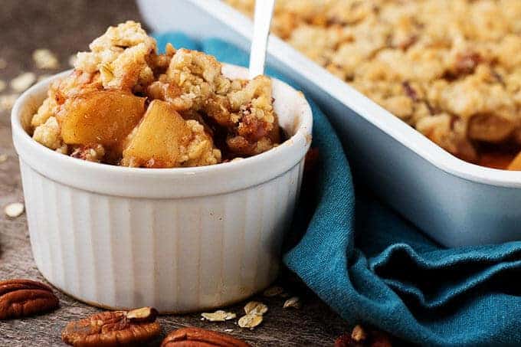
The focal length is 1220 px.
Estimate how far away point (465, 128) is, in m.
0.461
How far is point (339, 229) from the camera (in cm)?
39.8
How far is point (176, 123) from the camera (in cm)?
37.6
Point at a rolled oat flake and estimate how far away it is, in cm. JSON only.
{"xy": [218, 315], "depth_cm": 39.2}
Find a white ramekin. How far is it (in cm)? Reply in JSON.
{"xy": [161, 217], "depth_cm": 37.6}
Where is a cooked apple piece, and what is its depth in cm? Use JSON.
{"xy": [100, 117], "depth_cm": 37.4}
